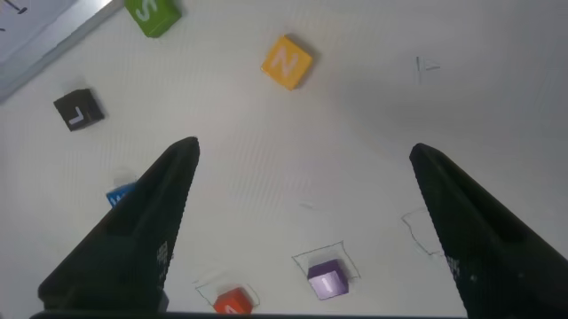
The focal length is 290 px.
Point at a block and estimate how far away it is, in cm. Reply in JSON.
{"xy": [287, 63], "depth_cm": 21.0}
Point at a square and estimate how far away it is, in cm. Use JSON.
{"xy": [75, 105], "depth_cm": 25.2}
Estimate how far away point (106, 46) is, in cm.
24.5
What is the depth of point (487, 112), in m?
0.213
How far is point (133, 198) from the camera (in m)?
0.088
